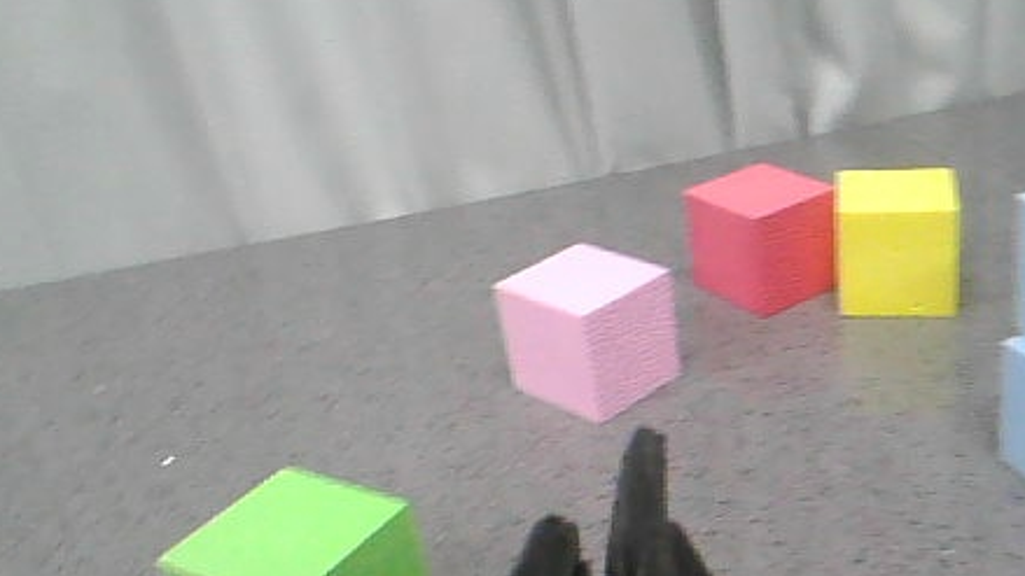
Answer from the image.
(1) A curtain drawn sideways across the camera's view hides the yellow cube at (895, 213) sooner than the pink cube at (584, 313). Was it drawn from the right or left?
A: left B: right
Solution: B
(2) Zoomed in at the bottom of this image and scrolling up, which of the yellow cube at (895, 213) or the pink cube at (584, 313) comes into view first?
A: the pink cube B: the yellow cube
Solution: A
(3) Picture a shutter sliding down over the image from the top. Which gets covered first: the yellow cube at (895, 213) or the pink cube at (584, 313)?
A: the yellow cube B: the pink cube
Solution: A
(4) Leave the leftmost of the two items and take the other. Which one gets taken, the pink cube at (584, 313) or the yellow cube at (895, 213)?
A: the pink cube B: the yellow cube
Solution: B
